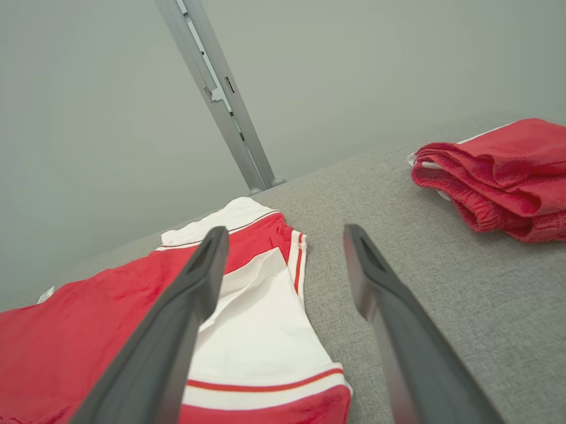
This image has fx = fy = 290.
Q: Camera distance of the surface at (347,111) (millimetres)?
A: Depth: 673 millimetres.
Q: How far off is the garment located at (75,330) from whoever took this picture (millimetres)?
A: It's roughly 288 millimetres from the lens.
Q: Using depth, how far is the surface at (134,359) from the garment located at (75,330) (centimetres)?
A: 30.5 centimetres
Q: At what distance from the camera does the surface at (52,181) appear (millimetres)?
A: Its depth is about 684 millimetres.
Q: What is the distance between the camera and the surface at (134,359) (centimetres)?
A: About 6.0 centimetres from the camera.
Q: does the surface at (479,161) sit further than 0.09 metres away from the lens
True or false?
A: True.
